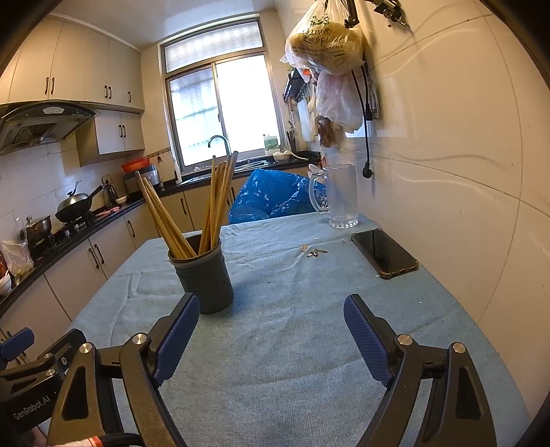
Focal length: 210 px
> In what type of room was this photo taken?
A kitchen
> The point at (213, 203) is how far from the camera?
I'd estimate 30.4 cm.
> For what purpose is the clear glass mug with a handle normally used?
Holding beverages
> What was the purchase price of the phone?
The price of the phone cannot be determined from the photo.
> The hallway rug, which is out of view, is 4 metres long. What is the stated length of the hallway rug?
4 metres
